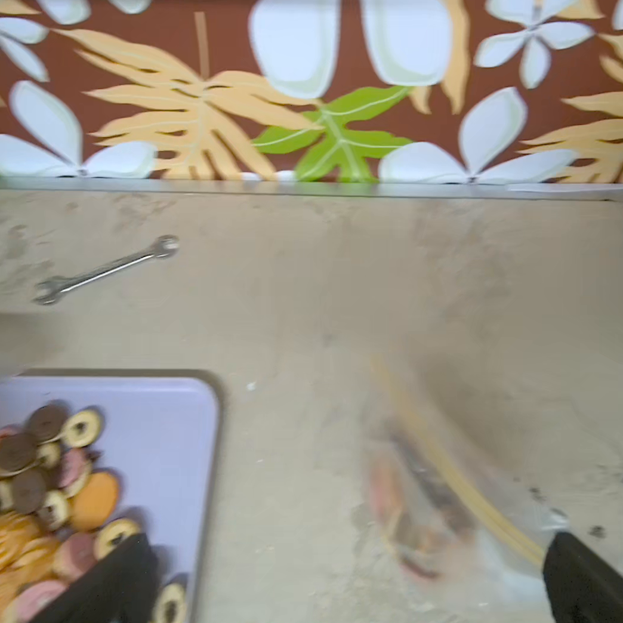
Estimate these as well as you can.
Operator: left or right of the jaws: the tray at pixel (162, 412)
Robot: Left
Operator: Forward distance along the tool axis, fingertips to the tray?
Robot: 23.5 cm
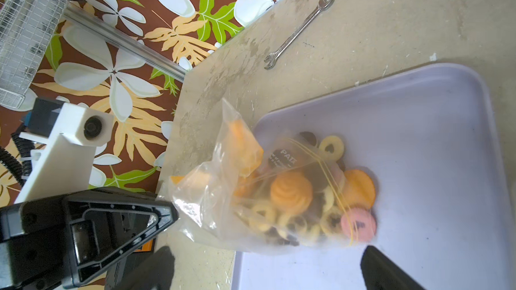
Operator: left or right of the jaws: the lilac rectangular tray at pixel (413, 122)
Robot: Right
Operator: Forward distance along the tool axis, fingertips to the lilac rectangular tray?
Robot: 11.2 cm
